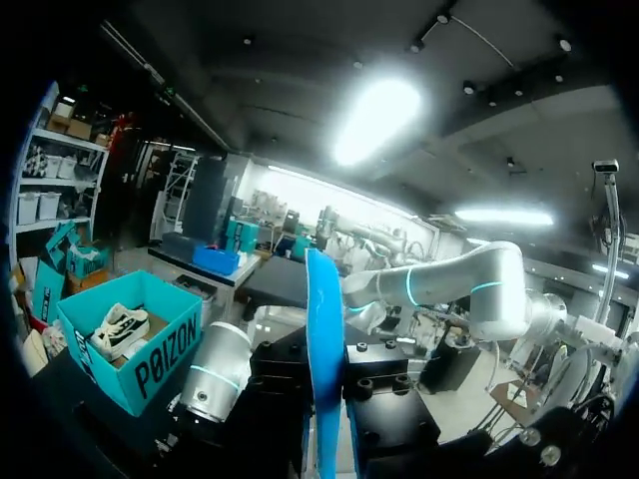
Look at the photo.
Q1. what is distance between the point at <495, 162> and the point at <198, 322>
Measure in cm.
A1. around 333.8cm

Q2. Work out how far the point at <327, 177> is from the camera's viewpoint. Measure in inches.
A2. around 193.6in

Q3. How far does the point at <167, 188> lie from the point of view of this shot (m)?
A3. around 2.712m

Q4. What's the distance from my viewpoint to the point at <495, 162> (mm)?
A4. around 2029mm

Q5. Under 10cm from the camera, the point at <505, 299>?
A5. no

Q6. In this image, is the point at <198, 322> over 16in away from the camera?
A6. yes

